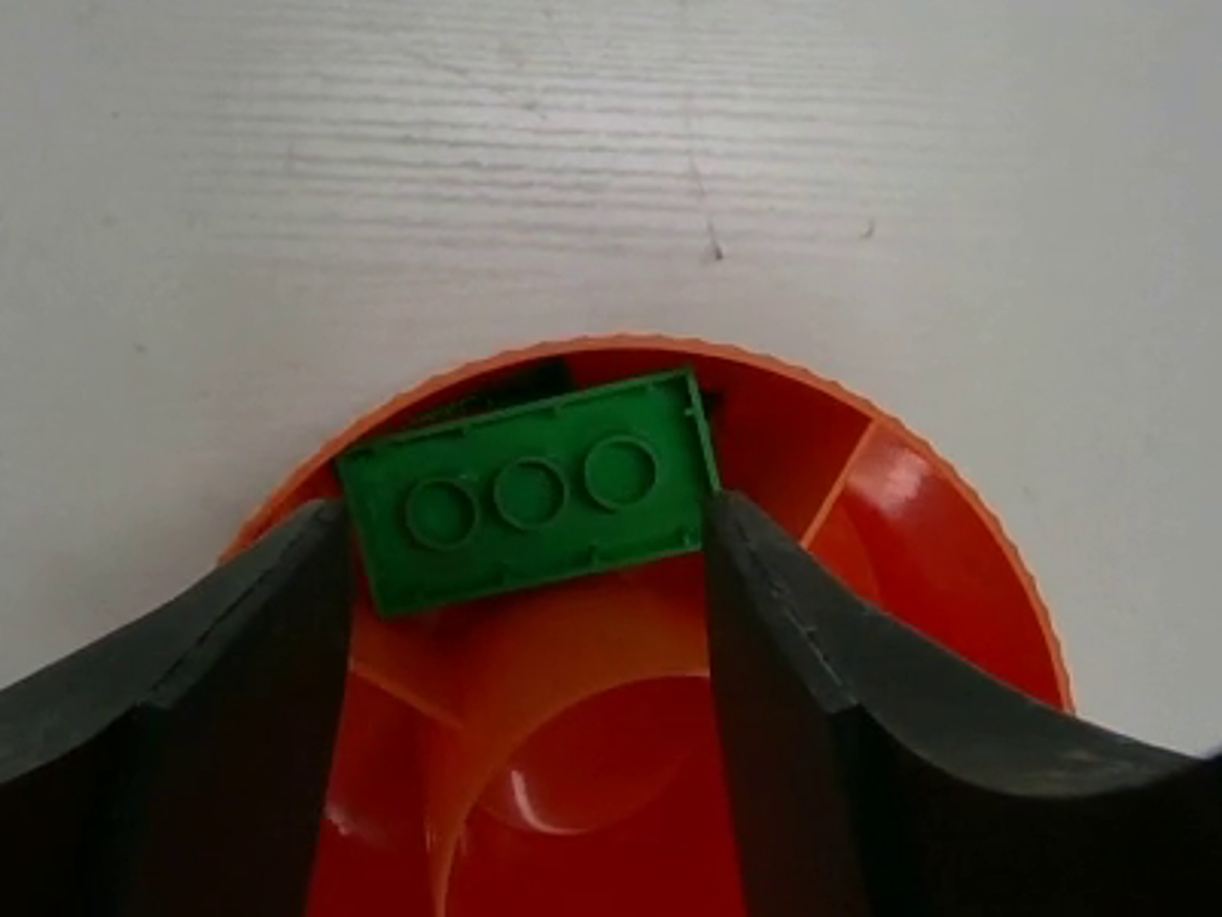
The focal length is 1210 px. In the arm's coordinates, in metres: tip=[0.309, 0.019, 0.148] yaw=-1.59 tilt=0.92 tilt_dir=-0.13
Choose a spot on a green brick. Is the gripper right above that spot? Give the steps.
Green brick: at (595, 479)
Where the gripper would land: (490, 490)
Offset right in the image ~ 0.018 m
Offset up in the image ~ 0.001 m
Image right, in the arm's axes = (cos(yaw), sin(yaw)) = (cos(-1.59), sin(-1.59)) = (-0.019, -1.000)
Image up, in the arm's axes = (-sin(yaw), cos(yaw)) = (1.000, -0.019)
Move = offset right * image right + offset up * image up = 0.018 * (-0.019, -1.000) + 0.001 * (1.000, -0.019) = (0.001, -0.018) m
Target = tip + move = (0.309, 0.019) + (0.001, -0.018) = (0.310, 0.001) m
Distance to move = sqrt(0.001**2 + (-0.018)**2) = 0.018 m
Lined up (within 0.02 m)? 0.018 < 0.02, so yes
